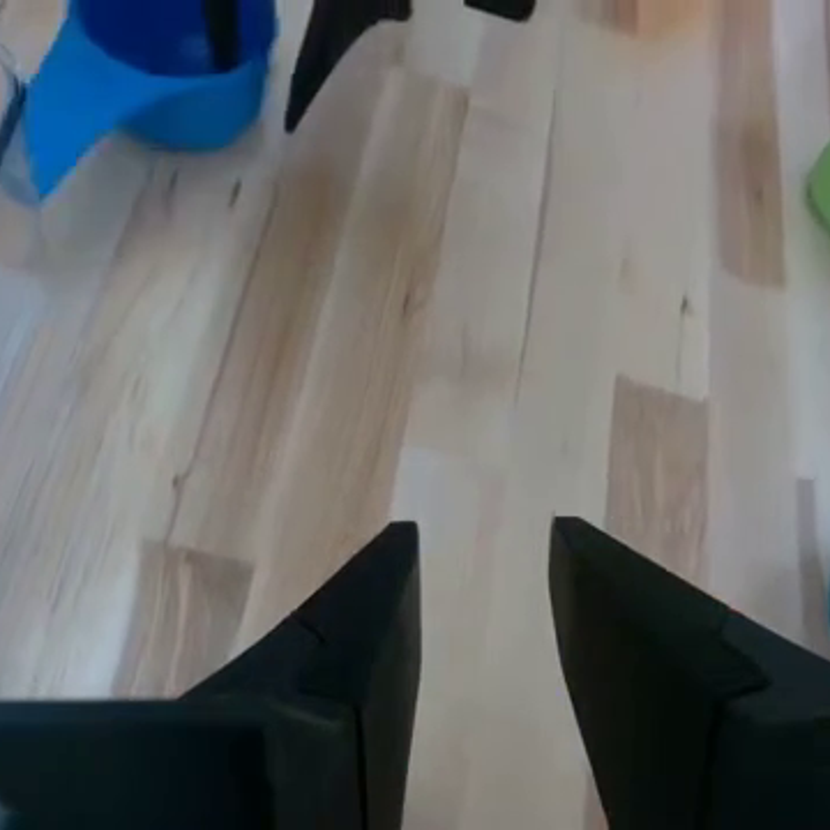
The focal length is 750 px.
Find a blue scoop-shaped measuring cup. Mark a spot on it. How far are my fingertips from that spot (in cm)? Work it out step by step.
Where the fingertips would meet: at (484, 553), depth ≈ 11.0 cm
Blue scoop-shaped measuring cup: at (127, 77), depth ≈ 28.4 cm
Ahead = object depth − fingertip depth = 28.4 − 11.0 = 17.4 cm
Right of the fingertips ≈ -12.0 cm
Down from the fingertips ≈ -15.1 cm
Straight-line distance = √(ahead² + right² + down²) = √(17.4² + (-12.0)² + (-15.1)²) = 26.0 cm
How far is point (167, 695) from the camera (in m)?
0.248
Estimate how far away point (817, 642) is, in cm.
30.8
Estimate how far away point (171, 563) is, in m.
0.265
